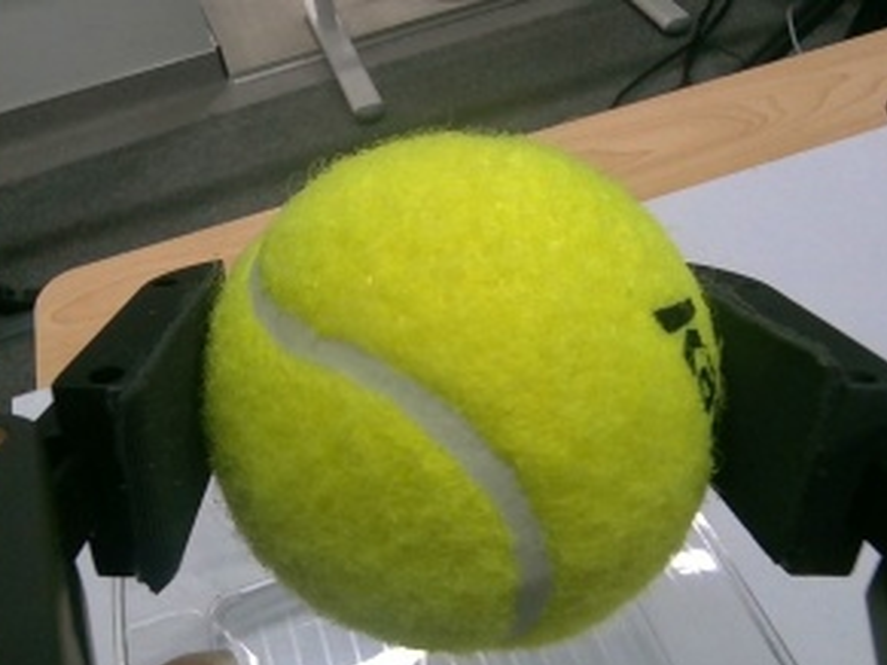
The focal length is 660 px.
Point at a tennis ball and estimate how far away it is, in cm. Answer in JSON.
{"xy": [461, 401], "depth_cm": 7.2}
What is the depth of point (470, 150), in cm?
8.4
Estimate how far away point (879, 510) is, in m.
0.076
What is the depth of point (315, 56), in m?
1.611
